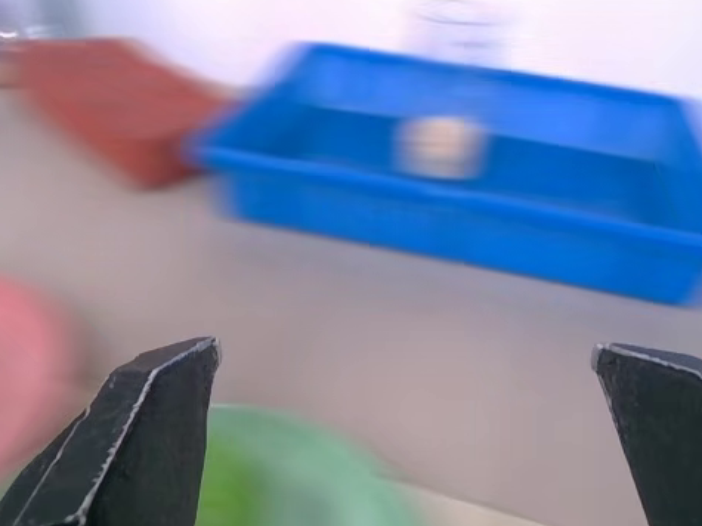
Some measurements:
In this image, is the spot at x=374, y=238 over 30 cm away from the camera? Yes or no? Yes.
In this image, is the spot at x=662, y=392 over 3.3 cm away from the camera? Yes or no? Yes.
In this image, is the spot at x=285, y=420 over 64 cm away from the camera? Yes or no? No.
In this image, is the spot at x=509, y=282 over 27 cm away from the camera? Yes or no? Yes.
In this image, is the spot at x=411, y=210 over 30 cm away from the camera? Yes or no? Yes.
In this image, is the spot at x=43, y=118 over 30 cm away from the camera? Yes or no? Yes.
